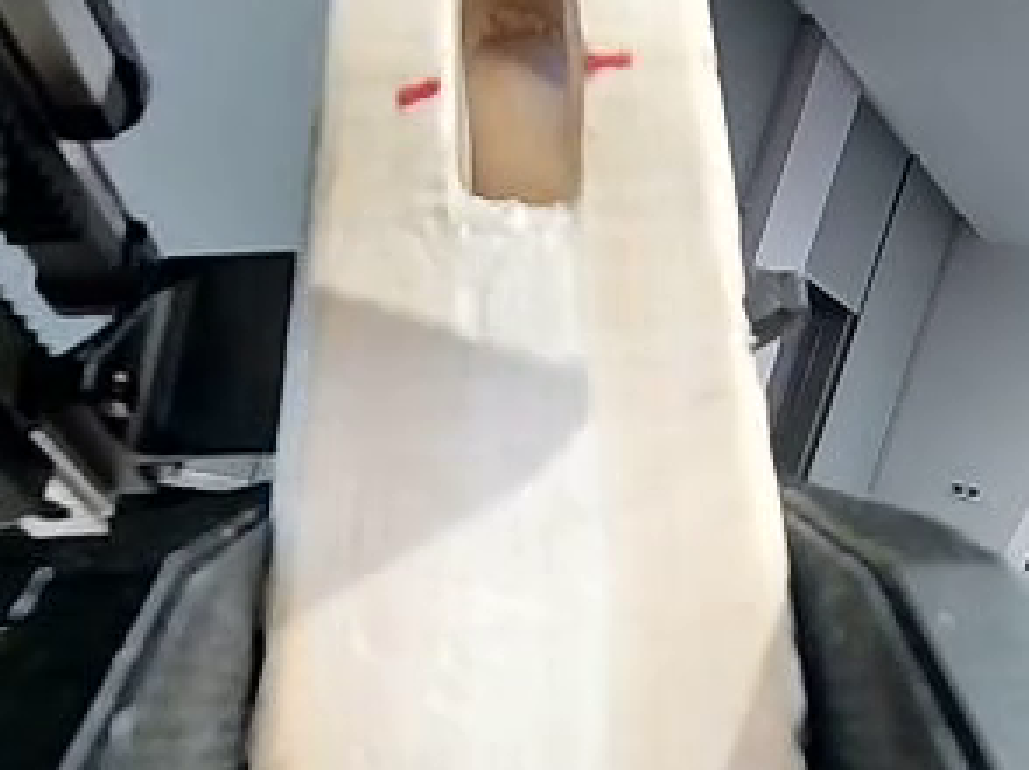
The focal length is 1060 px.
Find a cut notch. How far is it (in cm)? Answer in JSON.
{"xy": [519, 1], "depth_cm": 11.1}
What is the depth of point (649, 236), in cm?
9.6
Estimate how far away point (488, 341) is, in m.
0.09
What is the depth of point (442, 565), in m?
0.08
